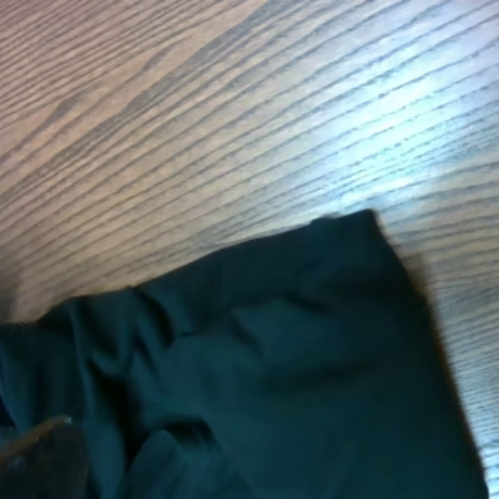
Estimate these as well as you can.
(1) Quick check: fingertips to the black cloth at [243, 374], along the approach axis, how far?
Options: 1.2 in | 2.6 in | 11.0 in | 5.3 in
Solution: 5.3 in
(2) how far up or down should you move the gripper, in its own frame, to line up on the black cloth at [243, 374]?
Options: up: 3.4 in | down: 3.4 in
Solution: down: 3.4 in
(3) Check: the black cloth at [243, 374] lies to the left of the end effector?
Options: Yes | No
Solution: Yes
